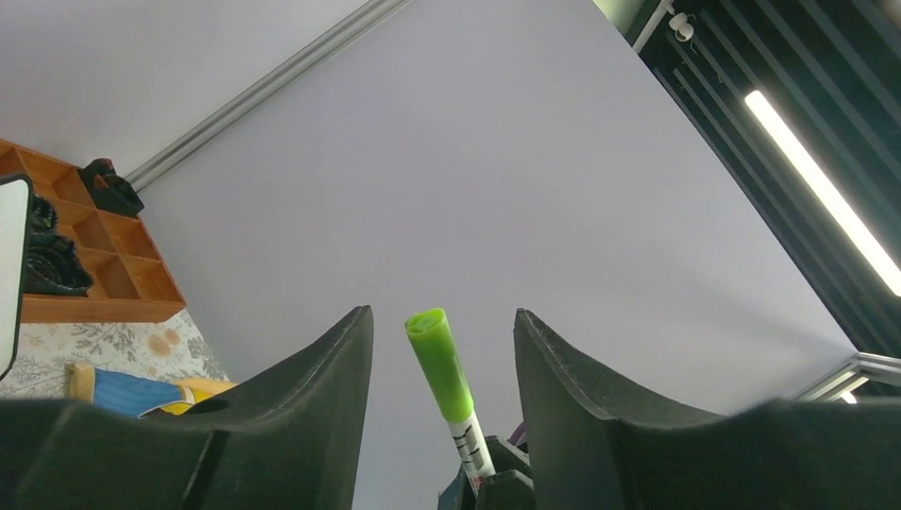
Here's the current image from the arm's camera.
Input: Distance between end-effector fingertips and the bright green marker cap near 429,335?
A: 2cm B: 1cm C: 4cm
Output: A: 2cm
